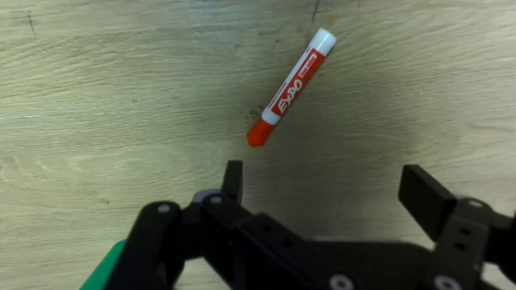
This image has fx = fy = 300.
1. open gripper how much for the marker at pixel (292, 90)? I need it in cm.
1.8 cm
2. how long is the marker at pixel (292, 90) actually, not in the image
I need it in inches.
4.8 in
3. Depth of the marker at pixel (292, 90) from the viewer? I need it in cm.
26.5 cm
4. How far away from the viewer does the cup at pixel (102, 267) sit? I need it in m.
0.287 m
